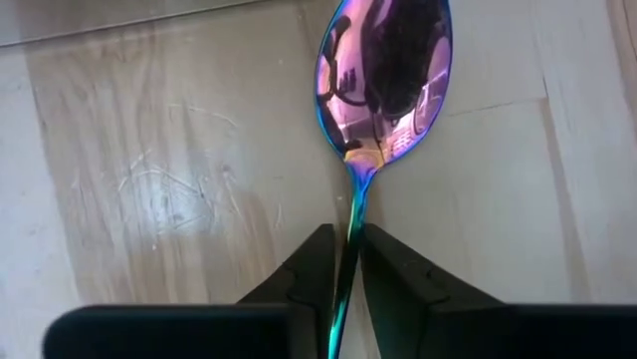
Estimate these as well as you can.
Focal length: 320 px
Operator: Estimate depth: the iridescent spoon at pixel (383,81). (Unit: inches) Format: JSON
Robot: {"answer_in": 4}
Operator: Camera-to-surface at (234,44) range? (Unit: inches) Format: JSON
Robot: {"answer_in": 4}
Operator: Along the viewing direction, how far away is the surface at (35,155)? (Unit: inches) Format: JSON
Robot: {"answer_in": 4}
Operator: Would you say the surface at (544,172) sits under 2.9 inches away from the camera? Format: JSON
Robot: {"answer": false}
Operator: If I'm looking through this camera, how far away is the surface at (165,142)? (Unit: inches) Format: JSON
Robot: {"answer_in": 4}
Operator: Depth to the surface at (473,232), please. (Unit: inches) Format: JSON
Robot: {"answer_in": 4}
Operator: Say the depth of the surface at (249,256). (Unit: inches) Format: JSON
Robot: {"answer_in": 4}
